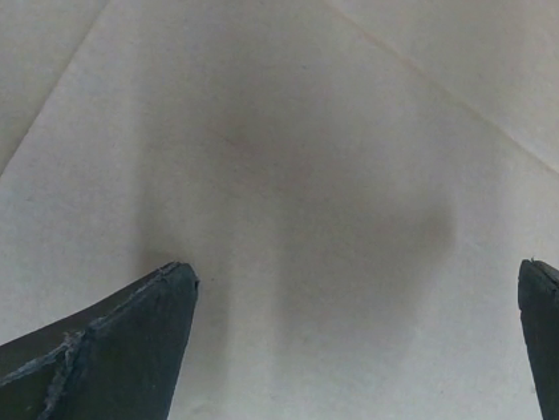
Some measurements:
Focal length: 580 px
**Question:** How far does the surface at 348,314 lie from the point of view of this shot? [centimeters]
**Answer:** Approx. 16.8 centimeters.

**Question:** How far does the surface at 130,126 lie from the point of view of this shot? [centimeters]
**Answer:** Approx. 15.0 centimeters.

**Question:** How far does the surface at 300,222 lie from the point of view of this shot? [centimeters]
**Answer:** Approx. 16.1 centimeters.

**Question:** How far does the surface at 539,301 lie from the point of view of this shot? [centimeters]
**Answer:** Approx. 12.5 centimeters.

